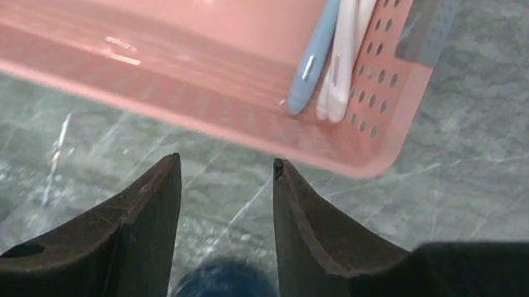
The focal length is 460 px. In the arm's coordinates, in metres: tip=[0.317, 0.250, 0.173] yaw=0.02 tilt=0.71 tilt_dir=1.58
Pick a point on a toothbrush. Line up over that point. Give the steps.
Toothbrush: at (310, 67)
Spot straight below the gripper: (229, 115)
Error right in the picture ≈ 0.051 m
Error up in the picture ≈ 0.022 m
Picture right, in the arm's axes = (cos(yaw), sin(yaw)) = (cos(0.02), sin(0.02)) = (1.000, 0.020)
Picture up, in the arm's axes = (-sin(yaw), cos(yaw)) = (-0.020, 1.000)
Move = error right · picture right + error up · picture up = 0.051 · (1.000, 0.020) + 0.022 · (-0.020, 1.000) = (0.051, 0.023) m
New position = tip + move = (0.317, 0.250) + (0.051, 0.023) = (0.368, 0.273) m
Length of the move = √(0.051² + 0.023²) = 0.056 m
Lined up to begin with (within 0.02 m)? 0.056 ≥ 0.02, so no
